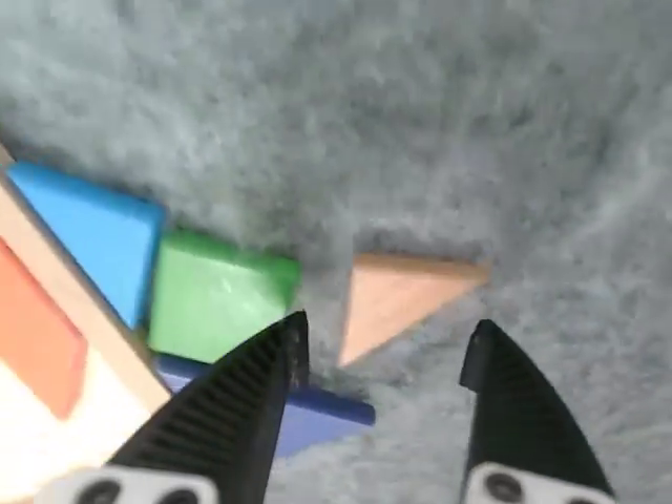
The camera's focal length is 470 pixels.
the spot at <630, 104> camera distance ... 11 centimetres
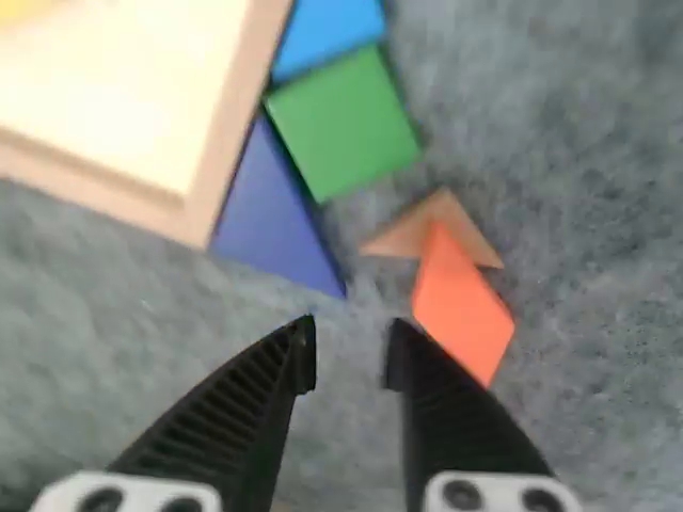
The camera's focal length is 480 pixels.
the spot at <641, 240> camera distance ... 16 centimetres
